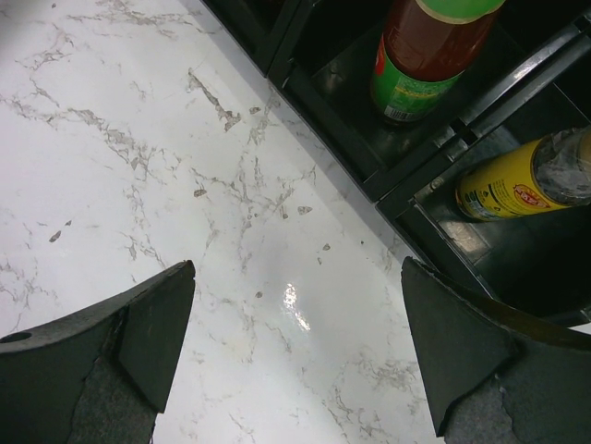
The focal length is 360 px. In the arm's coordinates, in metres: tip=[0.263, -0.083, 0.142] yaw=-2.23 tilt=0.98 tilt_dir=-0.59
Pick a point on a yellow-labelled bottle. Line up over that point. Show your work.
Yellow-labelled bottle: pixel (545, 176)
Going straight down, the gripper lands at: (317, 264)
Gap right in the picture ≈ 0.112 m
Gap up in the picture ≈ 0.041 m
Picture right, in the arm's axes = (cos(yaw), sin(yaw)) = (cos(-2.23), sin(-2.23)) = (-0.612, -0.790)
Picture up, in the arm's axes = (-sin(yaw), cos(yaw)) = (0.790, -0.612)
Move = gap right · picture right + gap up · picture up = 0.112 · (-0.612, -0.790) + 0.041 · (0.790, -0.612) = (-0.036, -0.114) m
Target = tip + move = (0.263, -0.083) + (-0.036, -0.114) = (0.227, -0.197) m
Distance to move = √((-0.036)² + (-0.114)²) = 0.120 m
Already lined up (within 0.02 m)? 0.120 ≥ 0.02, so no
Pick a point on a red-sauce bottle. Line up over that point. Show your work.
Red-sauce bottle: pixel (431, 41)
Going straight down, the gripper lands at: (317, 264)
Gap right in the picture ≈ 0.063 m
Gap up in the picture ≈ 0.105 m
Picture right, in the arm's axes = (cos(yaw), sin(yaw)) = (cos(-2.23), sin(-2.23)) = (-0.612, -0.790)
Picture up, in the arm's axes = (-sin(yaw), cos(yaw)) = (0.790, -0.612)
Move = gap right · picture right + gap up · picture up = 0.063 · (-0.612, -0.790) + 0.105 · (0.790, -0.612) = (0.044, -0.114) m
Target = tip + move = (0.263, -0.083) + (0.044, -0.114) = (0.307, -0.197) m
Distance to move = √(0.044² + (-0.114)²) = 0.122 m
Already lined up (within 0.02 m)? 0.122 ≥ 0.02, so no
